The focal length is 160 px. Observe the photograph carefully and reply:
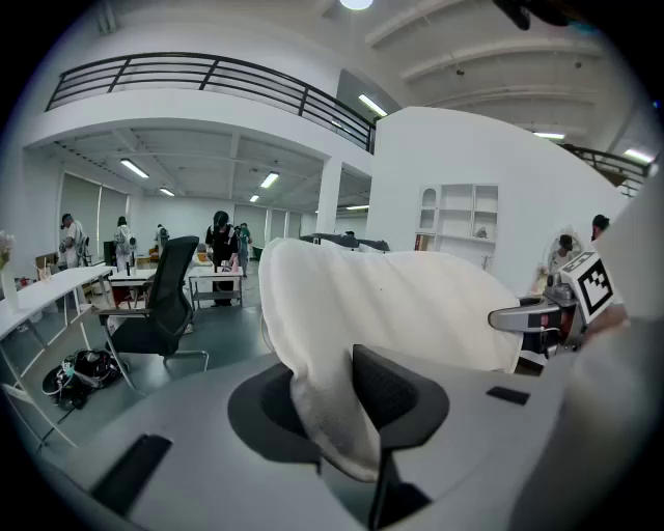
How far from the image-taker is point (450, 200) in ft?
5.384

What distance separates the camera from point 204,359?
3.146 feet

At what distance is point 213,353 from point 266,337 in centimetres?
52.1

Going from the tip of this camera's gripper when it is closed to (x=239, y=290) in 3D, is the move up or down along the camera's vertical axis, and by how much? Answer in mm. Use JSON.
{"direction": "down", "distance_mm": 298}

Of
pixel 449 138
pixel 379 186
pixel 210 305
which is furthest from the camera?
pixel 379 186

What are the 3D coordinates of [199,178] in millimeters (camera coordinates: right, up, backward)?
(-3999, 2609, -3418)

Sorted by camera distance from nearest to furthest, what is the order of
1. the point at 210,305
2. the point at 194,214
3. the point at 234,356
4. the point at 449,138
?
the point at 234,356 < the point at 449,138 < the point at 210,305 < the point at 194,214

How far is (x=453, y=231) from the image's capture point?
166.3 cm

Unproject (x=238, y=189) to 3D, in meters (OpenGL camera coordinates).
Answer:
(-3.409, 2.741, -4.689)

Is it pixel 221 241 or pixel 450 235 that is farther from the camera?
pixel 221 241

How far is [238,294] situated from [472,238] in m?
3.094

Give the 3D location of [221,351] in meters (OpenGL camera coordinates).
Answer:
(-1.022, -0.766, -1.132)

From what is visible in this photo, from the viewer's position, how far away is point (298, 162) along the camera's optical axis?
2.912m

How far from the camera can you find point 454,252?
167.0 cm

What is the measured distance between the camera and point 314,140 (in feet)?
6.377

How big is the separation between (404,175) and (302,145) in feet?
5.323

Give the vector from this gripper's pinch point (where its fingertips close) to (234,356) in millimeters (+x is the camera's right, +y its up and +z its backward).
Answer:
(-876, -731, -1009)

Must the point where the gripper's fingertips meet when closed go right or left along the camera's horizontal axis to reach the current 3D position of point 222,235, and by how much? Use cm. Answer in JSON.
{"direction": "left", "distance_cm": 158.3}

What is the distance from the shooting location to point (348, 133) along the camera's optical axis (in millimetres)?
2405

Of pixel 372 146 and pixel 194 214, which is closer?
pixel 372 146

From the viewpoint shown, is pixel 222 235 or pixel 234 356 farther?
pixel 222 235

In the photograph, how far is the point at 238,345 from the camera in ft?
4.115

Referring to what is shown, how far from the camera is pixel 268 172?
135.37 inches

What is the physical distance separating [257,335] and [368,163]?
3.281 m

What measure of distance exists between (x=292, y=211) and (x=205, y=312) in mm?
5185

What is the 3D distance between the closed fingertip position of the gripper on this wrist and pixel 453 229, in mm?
2215

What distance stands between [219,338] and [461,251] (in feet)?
9.440
